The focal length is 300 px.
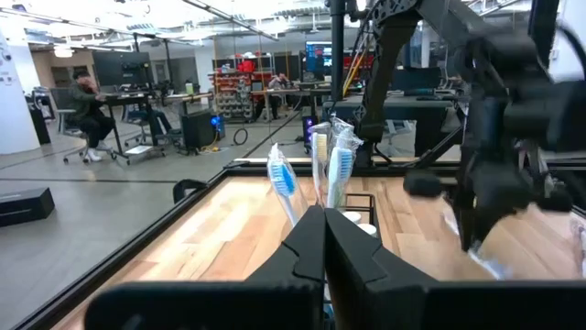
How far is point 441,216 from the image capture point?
0.61 metres

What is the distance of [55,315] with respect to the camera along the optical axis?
384mm

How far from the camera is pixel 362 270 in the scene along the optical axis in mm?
63

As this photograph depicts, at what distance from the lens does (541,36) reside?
62.3cm

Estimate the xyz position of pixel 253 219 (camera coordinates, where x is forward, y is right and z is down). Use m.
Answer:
(0.632, -0.090, 0.109)

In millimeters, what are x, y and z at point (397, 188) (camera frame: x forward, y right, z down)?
(762, 263, 52)

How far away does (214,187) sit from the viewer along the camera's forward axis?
81.8 cm

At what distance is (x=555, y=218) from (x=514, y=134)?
15.32 inches

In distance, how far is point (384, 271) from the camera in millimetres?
61

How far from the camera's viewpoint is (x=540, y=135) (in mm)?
308

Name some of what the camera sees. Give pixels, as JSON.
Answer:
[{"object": "caddy", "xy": [352, 206]}]

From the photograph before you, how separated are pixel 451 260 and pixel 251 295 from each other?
0.52 m

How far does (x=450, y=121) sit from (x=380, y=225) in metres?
0.77

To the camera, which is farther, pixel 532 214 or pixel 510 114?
pixel 532 214

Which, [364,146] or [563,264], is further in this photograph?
[364,146]

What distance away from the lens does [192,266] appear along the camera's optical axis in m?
0.49

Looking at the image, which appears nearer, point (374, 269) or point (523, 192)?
point (374, 269)

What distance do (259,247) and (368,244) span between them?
483 millimetres
